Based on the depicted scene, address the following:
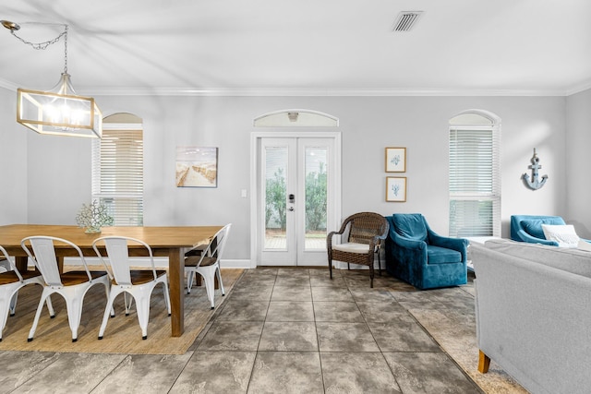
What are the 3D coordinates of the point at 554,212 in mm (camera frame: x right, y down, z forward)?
(3916, 237, 4547)

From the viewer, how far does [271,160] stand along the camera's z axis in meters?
4.67

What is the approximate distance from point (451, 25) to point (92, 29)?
11.1 ft

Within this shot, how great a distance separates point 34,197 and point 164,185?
203 cm

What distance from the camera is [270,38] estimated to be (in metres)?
3.06

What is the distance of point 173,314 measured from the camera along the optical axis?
7.93 ft

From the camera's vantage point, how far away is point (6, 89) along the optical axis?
4.34 metres

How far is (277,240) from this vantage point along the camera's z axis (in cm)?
471

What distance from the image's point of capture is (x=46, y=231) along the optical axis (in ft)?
9.71

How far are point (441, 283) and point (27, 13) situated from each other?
196 inches

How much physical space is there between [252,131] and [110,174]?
2362 mm

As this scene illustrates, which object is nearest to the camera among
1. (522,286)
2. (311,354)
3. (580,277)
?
(580,277)

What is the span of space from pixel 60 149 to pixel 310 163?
3.87 metres

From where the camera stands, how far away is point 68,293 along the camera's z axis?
2.33m

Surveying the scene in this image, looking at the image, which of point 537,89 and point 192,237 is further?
point 537,89

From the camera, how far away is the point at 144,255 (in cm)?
236

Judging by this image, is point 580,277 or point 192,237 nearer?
point 580,277

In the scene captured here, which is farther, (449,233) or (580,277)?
(449,233)

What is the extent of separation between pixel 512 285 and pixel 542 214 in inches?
153

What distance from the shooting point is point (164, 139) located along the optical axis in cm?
461

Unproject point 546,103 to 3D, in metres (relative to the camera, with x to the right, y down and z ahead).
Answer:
(3.82, -1.42, 4.58)

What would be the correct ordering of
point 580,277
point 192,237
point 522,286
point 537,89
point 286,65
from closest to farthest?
point 580,277, point 522,286, point 192,237, point 286,65, point 537,89

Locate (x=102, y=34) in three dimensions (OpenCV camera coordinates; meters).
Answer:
(-1.89, -1.60, 2.96)
